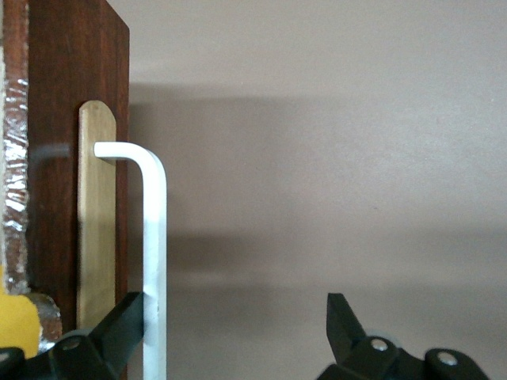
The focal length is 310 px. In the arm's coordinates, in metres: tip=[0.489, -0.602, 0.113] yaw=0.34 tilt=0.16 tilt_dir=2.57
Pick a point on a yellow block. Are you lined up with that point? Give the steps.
Yellow block: pixel (20, 324)
Where the gripper would land: (258, 264)
Offset right in the picture ~ -0.131 m
Offset up in the picture ~ -0.013 m
Picture right, in the arm's axes = (cos(yaw), sin(yaw)) = (cos(0.34), sin(0.34)) = (0.943, 0.333)
Picture up, in the arm's axes = (-sin(yaw), cos(yaw)) = (-0.333, 0.943)
Move = offset right * picture right + offset up * picture up = -0.131 * (0.943, 0.333) + (-0.013) * (-0.333, 0.943) = (-0.119, -0.056) m
Goal = tip + move = (0.489, -0.602) + (-0.119, -0.056) = (0.370, -0.658) m
Length of the move = sqrt((-0.119)**2 + (-0.056)**2) = 0.132 m
Lined up (within 0.02 m)? 0.132 >= 0.02, so no
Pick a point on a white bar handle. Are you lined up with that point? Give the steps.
White bar handle: pixel (113, 150)
Where the gripper would land: (258, 264)
Offset right in the picture ~ -0.054 m
Offset up in the picture ~ 0.083 m
Picture right, in the arm's axes = (cos(yaw), sin(yaw)) = (cos(0.34), sin(0.34)) = (0.943, 0.333)
Picture up, in the arm's axes = (-sin(yaw), cos(yaw)) = (-0.333, 0.943)
Move = offset right * picture right + offset up * picture up = -0.054 * (0.943, 0.333) + 0.083 * (-0.333, 0.943) = (-0.079, 0.060) m
Goal = tip + move = (0.489, -0.602) + (-0.079, 0.060) = (0.410, -0.542) m
Length of the move = sqrt((-0.079)**2 + 0.060**2) = 0.099 m
Lined up (within 0.02 m)? 0.099 >= 0.02, so no
